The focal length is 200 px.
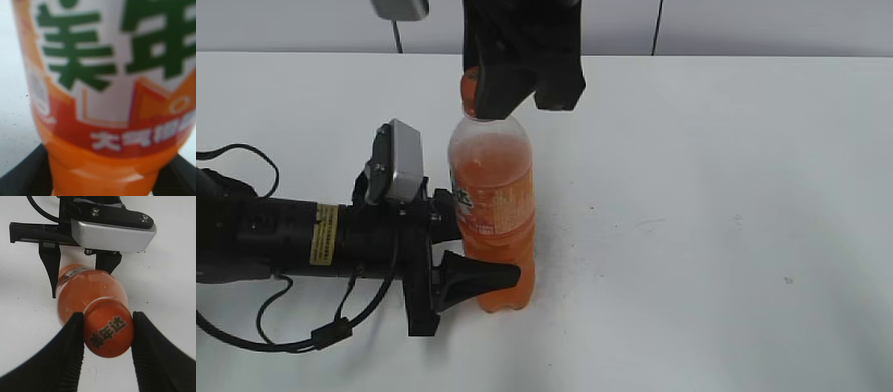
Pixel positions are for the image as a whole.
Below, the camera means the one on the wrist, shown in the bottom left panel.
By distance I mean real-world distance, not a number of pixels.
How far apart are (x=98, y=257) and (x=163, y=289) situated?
174 millimetres

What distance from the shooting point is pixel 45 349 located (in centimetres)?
8.3

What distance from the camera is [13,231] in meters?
0.229

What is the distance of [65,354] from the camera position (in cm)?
7.8

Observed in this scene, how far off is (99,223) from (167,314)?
0.296 meters

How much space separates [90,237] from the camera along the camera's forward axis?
0.553ft

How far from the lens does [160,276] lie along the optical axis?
15.19 inches

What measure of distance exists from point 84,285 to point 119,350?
2.39 inches

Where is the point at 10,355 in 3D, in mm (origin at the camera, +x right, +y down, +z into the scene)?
(-146, 103, 351)

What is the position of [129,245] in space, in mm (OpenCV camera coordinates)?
(29, -45, 181)

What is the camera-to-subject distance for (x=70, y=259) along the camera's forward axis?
341mm

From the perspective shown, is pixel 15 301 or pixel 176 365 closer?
pixel 176 365

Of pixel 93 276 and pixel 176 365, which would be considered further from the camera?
pixel 93 276

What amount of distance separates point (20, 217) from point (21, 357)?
22.8 centimetres

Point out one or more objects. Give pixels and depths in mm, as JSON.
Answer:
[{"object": "orange cap", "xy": [109, 332], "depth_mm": 107}]

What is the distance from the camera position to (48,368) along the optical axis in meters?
0.070

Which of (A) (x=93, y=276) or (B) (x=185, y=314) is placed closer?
(A) (x=93, y=276)

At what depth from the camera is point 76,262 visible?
344 mm
